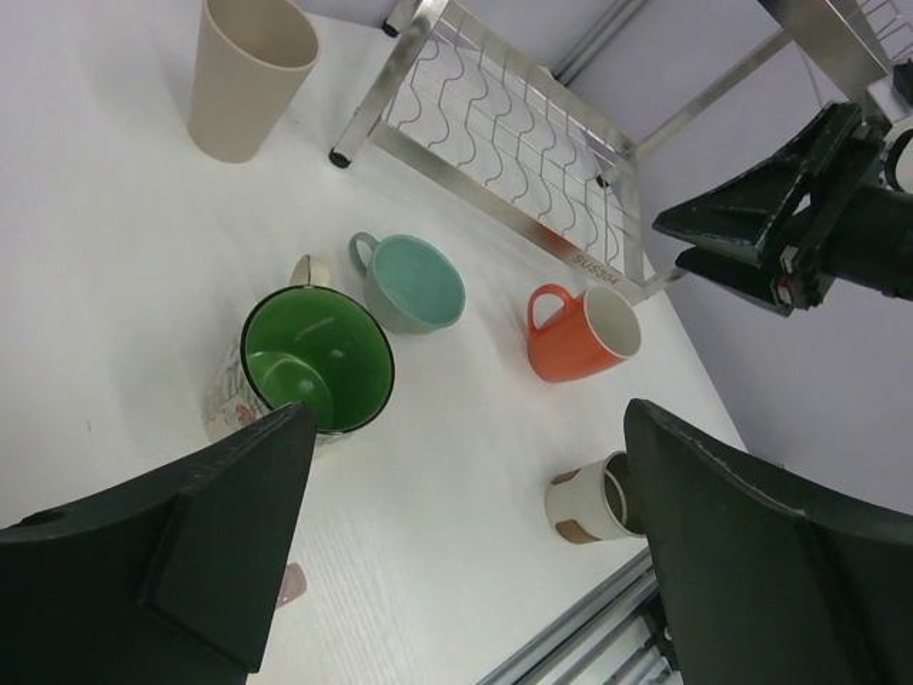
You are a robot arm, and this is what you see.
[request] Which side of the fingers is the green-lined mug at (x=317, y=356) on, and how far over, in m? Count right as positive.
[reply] -0.117
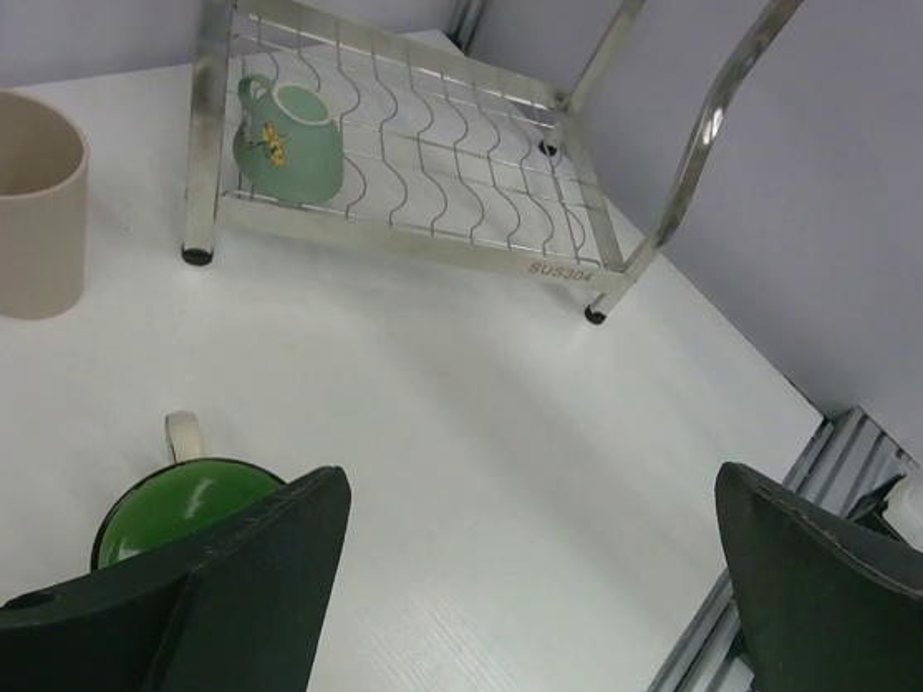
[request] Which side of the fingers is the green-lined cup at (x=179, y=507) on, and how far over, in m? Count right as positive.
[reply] -0.195
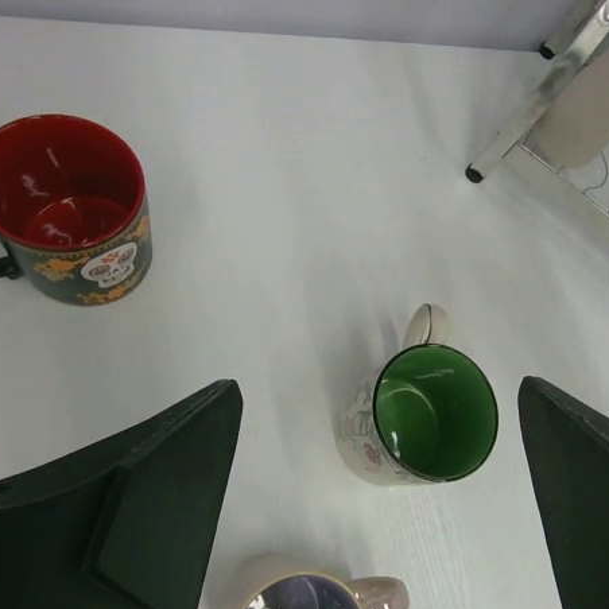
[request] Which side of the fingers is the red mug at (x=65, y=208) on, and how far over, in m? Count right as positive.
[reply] -0.264
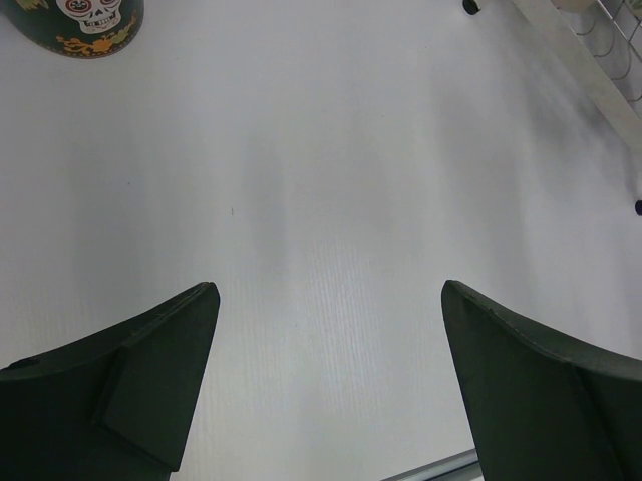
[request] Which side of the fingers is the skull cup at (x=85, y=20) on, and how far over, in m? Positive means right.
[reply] -0.169
